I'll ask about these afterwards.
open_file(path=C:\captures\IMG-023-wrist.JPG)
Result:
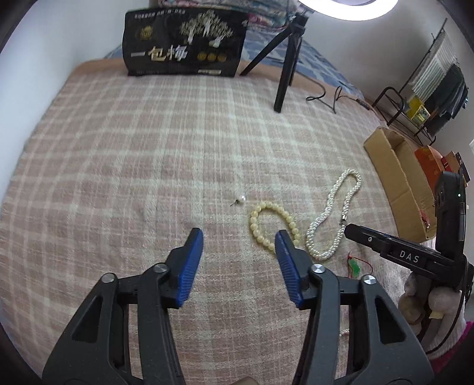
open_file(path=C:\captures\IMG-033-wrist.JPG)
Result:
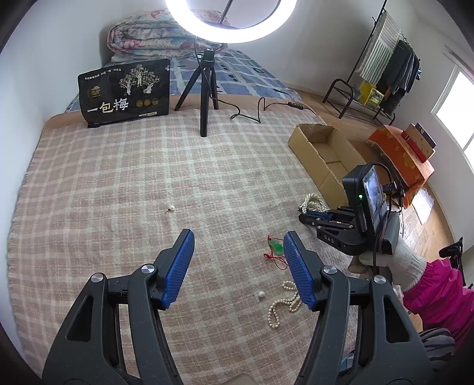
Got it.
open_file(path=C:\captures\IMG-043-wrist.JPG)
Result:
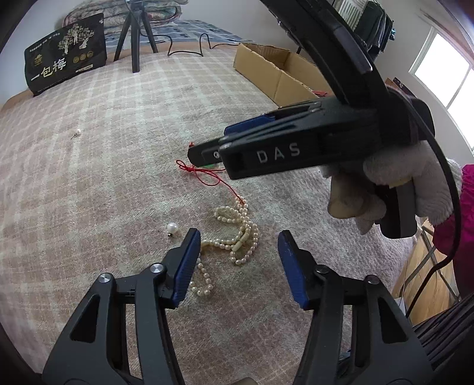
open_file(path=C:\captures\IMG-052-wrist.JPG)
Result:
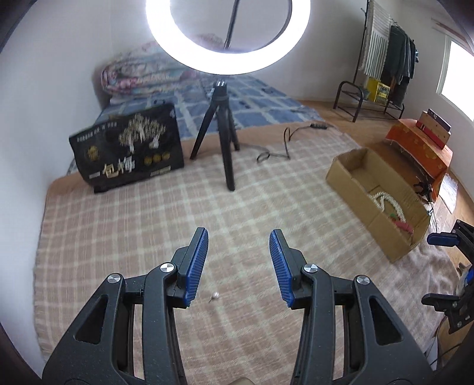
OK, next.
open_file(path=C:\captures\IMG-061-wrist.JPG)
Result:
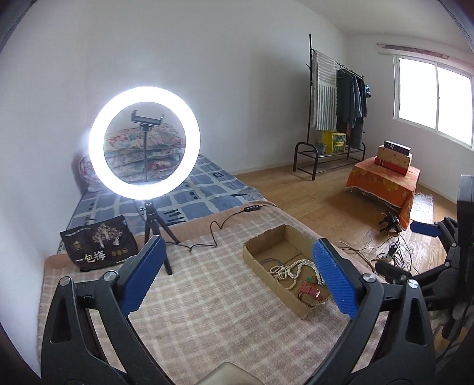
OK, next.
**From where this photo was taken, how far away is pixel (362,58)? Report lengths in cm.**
about 203.1 cm

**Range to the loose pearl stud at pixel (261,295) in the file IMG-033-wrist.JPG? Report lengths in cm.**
about 22.5 cm

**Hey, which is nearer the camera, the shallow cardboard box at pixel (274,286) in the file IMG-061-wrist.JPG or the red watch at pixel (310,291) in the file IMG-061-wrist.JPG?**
the red watch

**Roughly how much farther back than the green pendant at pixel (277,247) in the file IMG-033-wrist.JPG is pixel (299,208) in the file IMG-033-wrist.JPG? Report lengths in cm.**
about 5.8 cm

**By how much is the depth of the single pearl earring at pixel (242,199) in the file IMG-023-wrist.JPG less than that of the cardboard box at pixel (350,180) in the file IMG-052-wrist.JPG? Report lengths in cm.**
10.8 cm

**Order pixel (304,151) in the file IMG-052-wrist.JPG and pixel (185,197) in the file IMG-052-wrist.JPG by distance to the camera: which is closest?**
pixel (185,197) in the file IMG-052-wrist.JPG

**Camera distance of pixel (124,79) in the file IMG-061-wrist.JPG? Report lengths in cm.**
about 111.3 cm

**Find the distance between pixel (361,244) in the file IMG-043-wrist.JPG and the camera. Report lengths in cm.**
about 17.4 cm

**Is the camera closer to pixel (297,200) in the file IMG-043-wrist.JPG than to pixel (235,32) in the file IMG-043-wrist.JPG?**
yes

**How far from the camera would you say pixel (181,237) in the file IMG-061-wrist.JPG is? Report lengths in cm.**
about 58.2 cm

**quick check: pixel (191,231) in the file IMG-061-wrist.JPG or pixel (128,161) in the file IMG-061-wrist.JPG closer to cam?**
pixel (191,231) in the file IMG-061-wrist.JPG

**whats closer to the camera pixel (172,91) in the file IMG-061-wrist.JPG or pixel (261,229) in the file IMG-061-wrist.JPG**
pixel (261,229) in the file IMG-061-wrist.JPG

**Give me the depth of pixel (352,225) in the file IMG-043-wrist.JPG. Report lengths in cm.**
about 18.6 cm

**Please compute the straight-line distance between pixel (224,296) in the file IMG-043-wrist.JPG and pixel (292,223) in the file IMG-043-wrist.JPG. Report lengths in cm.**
about 9.3 cm

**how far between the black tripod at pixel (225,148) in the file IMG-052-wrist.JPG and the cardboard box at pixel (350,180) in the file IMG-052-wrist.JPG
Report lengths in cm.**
about 25.2 cm

